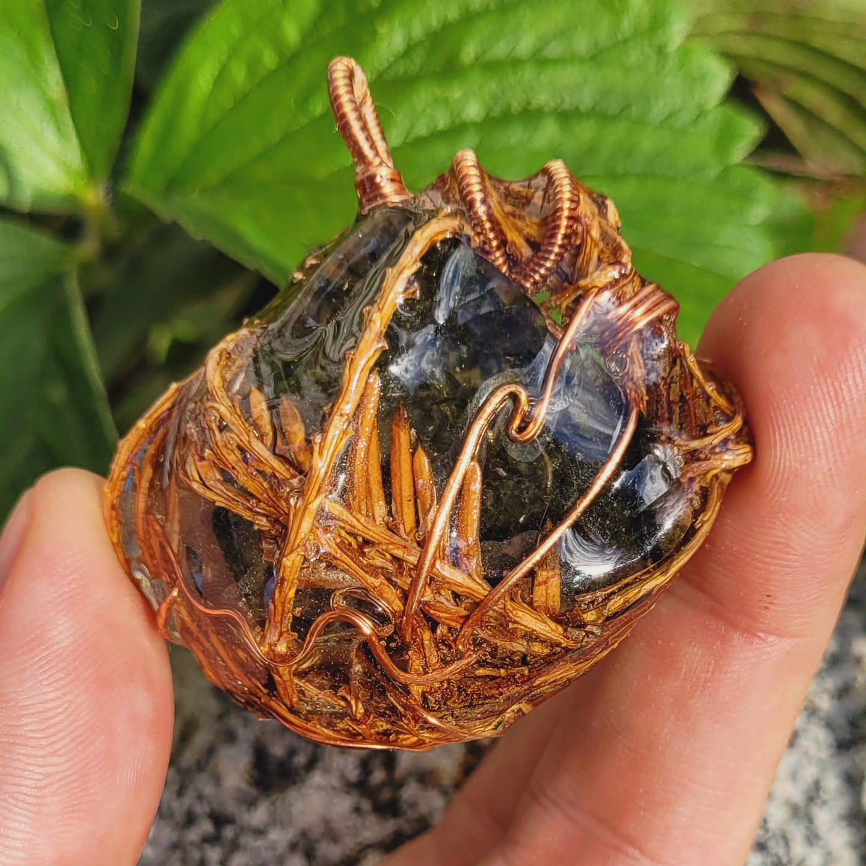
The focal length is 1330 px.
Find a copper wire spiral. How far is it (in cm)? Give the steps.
Pixel: (364, 137)
Opposite edges: (338, 57), (386, 202)
Size in pixels = √((386 - 338)² + (202 - 57)²) = 153 px
Actual size ≈ 1.5 cm
Depth = focal length · actual size / size in pixels = 1330 · 1.5 / 153 = 13.0 cm
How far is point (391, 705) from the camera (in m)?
0.134
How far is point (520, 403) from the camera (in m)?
0.123
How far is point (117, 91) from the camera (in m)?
0.166
